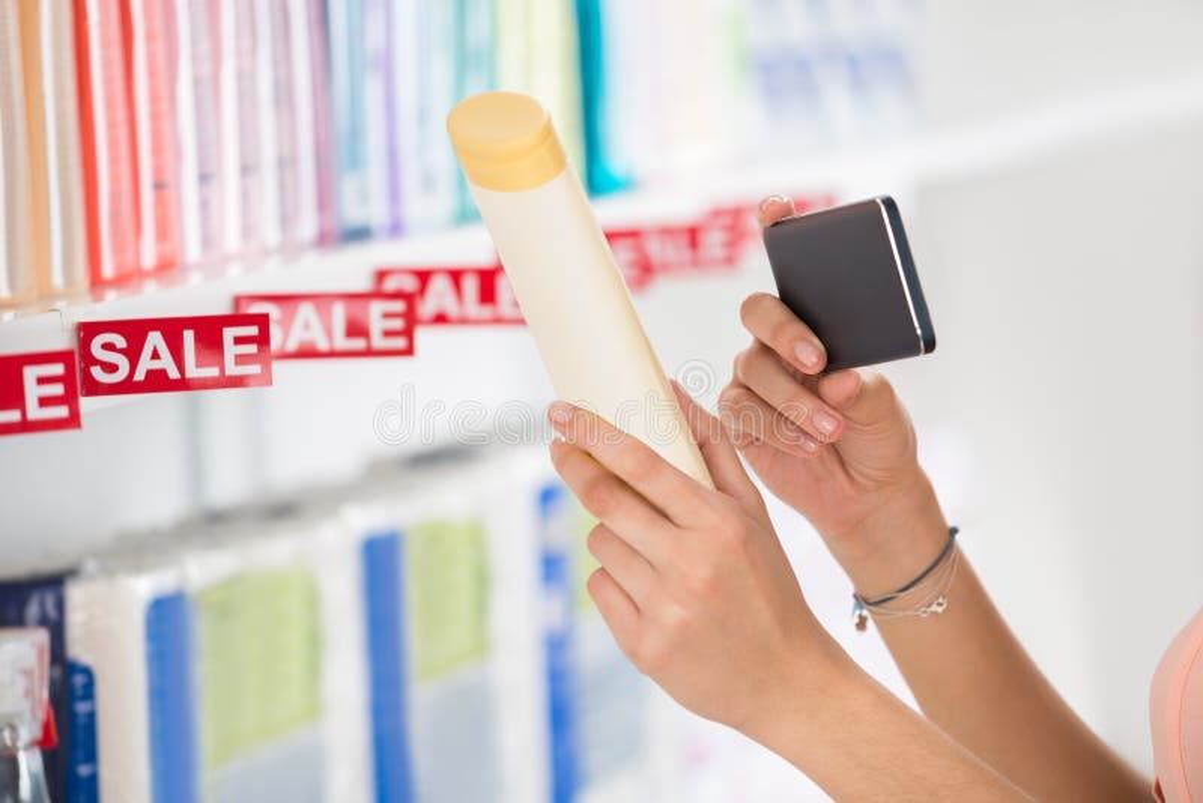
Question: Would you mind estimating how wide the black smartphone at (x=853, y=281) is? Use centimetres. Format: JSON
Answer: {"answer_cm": 6.4}

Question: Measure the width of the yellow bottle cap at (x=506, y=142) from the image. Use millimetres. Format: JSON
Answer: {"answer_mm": 52}

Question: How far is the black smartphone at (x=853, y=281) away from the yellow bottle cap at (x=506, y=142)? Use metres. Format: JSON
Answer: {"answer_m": 0.239}

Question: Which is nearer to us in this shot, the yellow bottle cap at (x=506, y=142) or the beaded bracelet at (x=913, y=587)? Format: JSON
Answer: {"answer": "yellow bottle cap"}

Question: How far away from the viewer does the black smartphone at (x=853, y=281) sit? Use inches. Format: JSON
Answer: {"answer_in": 42.7}

